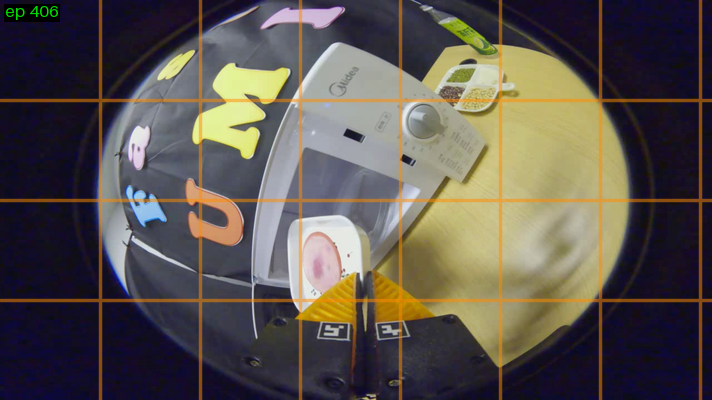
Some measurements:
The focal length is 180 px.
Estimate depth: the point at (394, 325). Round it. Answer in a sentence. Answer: I'd estimate 6 cm.
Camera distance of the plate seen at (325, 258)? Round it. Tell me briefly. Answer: 20 cm from the camera.
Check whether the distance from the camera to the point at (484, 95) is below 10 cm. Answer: nope
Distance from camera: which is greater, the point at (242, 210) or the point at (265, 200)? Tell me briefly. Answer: The point at (242, 210).
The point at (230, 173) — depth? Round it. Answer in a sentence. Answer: I'd say 47 cm.
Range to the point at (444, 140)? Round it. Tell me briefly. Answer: Approximately 17 cm.
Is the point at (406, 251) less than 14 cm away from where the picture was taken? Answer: nope
